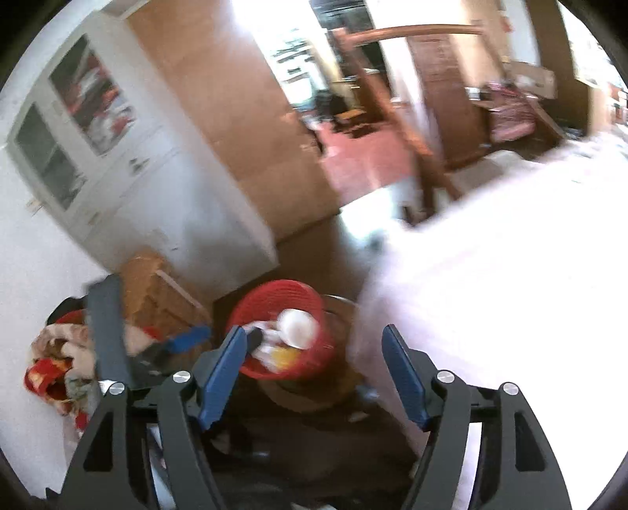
Of the surface at (x=359, y=120) and the surface at (x=458, y=86), the more remote from the camera is the surface at (x=359, y=120).
Of the surface at (x=242, y=274) and the surface at (x=140, y=333), the shallower in depth is the surface at (x=140, y=333).
The distance between the lens and the surface at (x=391, y=442) is 0.644 m.
